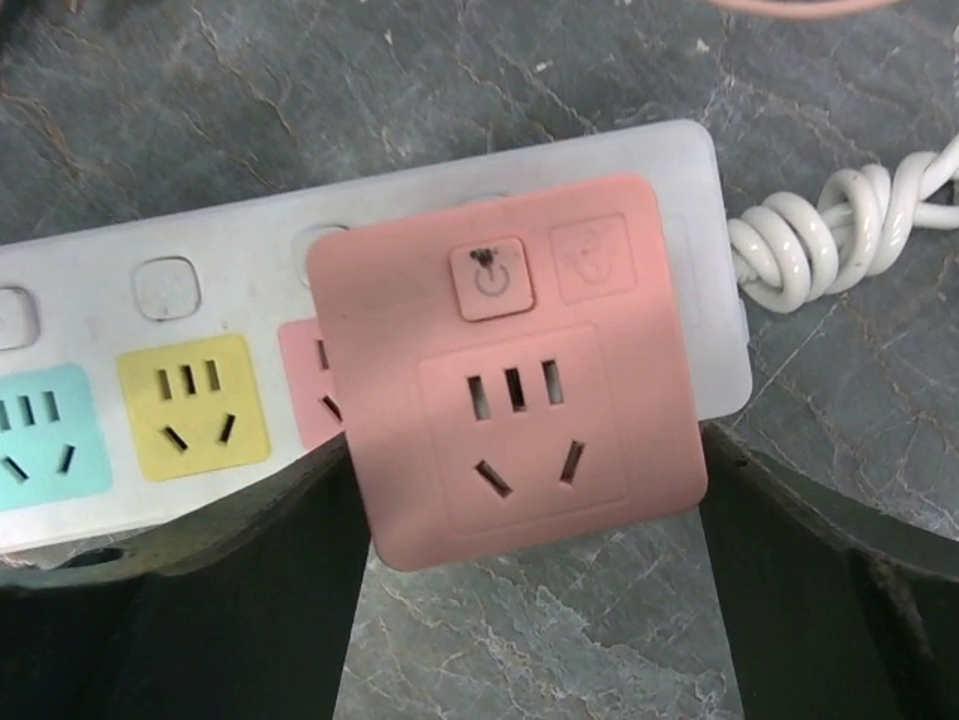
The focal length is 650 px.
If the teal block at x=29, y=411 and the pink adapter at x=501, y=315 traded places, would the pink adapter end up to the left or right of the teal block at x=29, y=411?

left

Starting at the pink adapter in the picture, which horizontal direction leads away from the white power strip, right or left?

right

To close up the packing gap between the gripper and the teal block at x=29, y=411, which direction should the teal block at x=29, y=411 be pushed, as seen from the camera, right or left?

right

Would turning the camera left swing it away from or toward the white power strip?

toward

